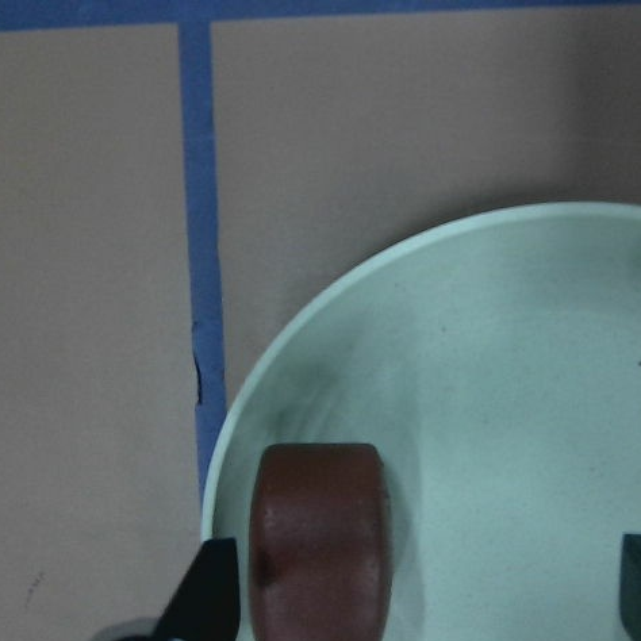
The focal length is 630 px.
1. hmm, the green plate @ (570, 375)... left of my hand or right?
right
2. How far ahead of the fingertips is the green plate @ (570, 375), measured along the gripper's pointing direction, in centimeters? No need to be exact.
2 centimeters
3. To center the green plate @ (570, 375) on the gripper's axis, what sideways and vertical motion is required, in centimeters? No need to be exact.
right: 4 centimeters, then up: 4 centimeters
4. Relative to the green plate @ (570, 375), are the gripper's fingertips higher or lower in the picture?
lower
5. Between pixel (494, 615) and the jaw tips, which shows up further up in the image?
the jaw tips
